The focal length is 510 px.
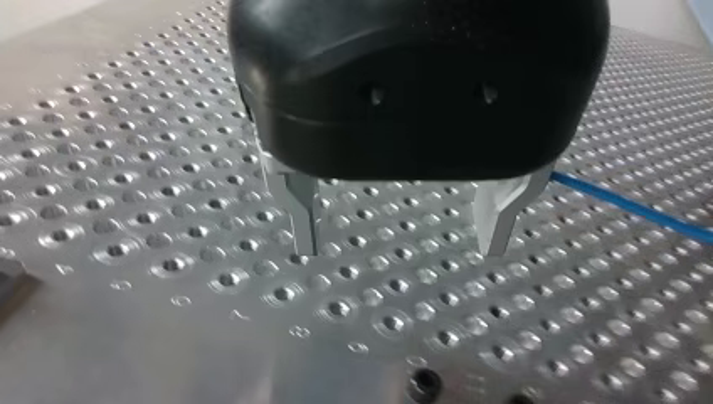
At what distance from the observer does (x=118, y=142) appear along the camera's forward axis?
233 millimetres

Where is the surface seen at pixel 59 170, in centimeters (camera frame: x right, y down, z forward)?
(-12.3, -1.9, 20.8)

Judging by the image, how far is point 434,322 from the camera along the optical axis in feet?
0.61

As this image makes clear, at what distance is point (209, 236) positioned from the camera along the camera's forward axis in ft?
0.64

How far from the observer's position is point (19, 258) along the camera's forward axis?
16.8 centimetres

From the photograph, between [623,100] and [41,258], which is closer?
[41,258]

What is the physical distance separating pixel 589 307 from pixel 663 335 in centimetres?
3.0

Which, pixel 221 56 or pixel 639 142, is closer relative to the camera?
pixel 221 56

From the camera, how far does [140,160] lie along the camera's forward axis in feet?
0.74

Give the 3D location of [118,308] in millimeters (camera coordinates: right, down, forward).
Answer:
(-76, 28, 161)

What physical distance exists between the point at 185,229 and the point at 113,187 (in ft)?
0.12

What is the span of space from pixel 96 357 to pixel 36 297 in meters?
0.03

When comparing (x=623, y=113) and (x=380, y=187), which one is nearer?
(x=380, y=187)

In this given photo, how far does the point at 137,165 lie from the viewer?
0.728 feet

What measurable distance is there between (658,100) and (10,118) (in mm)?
488

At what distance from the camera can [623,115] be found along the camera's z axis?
1.347 ft

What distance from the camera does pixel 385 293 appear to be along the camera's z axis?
19.2cm
